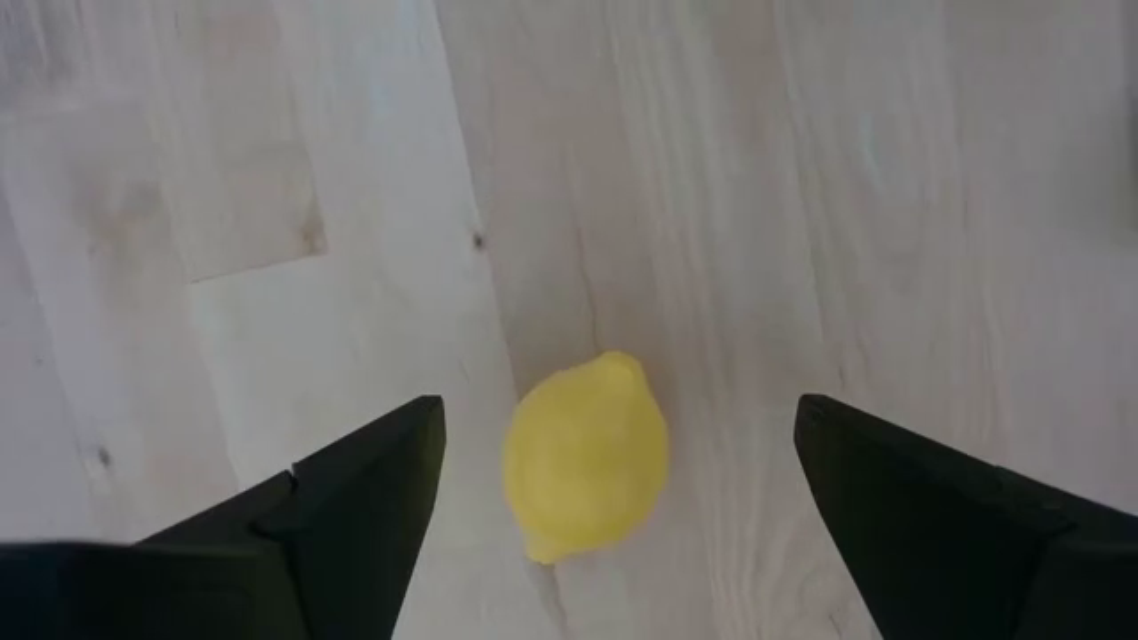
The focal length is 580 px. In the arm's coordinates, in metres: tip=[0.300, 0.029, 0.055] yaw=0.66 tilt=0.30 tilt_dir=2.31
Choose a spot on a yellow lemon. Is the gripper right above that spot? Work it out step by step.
Yellow lemon: pixel (587, 441)
Spot straight below the gripper: (619, 399)
Offset right in the image: about -0.007 m
Offset up in the image: about -0.009 m
Image right, in the arm's axes = (cos(yaw), sin(yaw)) = (cos(0.66), sin(0.66)) = (0.790, 0.613)
Image up, in the arm's axes = (-sin(yaw), cos(yaw)) = (-0.613, 0.790)
Move = offset right * image right + offset up * image up = -0.007 * (0.790, 0.613) + (-0.009) * (-0.613, 0.790) = (0.000, -0.011) m
New position = tip + move = (0.300, 0.029) + (0.000, -0.011) = (0.300, 0.018) m
Distance to move = sqrt(0.000^2 + (-0.011)^2) = 0.011 m
Lined up (within 0.02 m)? 0.011 < 0.02, so yes
